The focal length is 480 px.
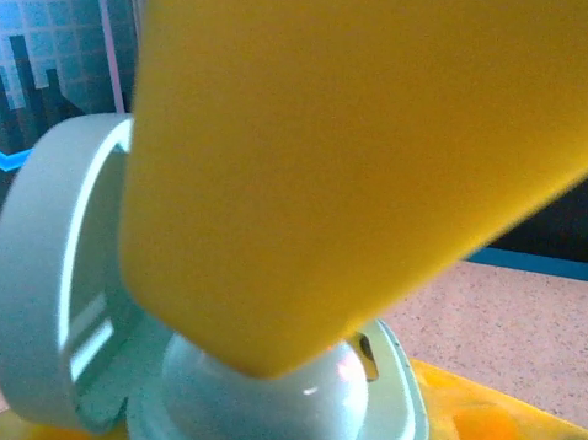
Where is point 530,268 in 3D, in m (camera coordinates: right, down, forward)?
(0.298, 0.061, 0.616)

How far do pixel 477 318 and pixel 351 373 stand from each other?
0.502 m

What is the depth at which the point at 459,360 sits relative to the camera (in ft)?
1.483

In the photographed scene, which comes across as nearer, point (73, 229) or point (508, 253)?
point (73, 229)

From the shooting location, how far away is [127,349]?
6.7cm

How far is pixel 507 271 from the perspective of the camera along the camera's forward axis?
600 millimetres

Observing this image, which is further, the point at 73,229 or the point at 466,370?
the point at 466,370

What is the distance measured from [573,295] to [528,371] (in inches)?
6.24

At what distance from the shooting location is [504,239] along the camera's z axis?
660mm

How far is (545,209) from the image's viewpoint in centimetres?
62.4

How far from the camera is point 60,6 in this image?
609 mm

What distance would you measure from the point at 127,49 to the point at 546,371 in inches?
27.12

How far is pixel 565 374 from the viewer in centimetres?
43.4

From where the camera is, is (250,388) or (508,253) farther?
(508,253)

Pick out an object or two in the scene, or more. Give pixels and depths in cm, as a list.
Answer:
- teal earbud (270, 403): 4.8 cm

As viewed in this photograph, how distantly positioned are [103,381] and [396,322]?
1.554 ft

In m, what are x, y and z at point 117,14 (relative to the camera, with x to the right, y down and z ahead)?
(-0.263, -0.307, 0.694)

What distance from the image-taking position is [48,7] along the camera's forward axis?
59.2 centimetres
